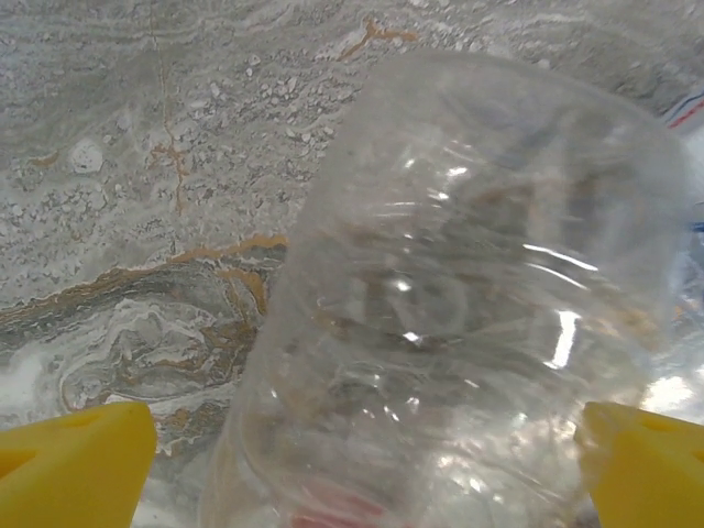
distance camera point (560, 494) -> 12.2 centimetres
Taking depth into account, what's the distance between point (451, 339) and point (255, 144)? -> 7.7 centimetres
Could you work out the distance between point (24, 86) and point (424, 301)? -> 13.4 centimetres
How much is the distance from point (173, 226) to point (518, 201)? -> 9.8 centimetres
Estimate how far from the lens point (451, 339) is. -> 12.1 centimetres
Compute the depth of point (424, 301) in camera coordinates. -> 12.0 centimetres
